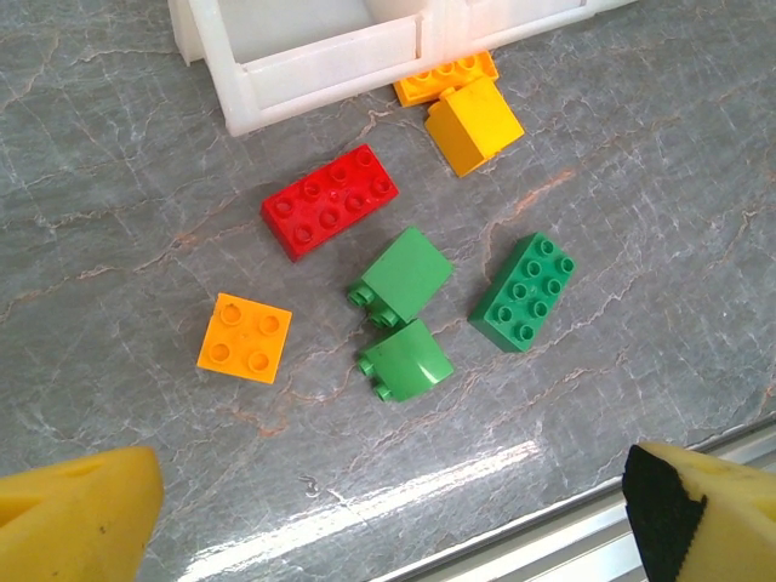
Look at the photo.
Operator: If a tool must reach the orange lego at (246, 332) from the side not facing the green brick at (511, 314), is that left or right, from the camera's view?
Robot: left
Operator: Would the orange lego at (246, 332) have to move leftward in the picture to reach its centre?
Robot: no
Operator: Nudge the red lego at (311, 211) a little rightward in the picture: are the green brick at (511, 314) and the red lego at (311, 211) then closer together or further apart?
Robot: closer together
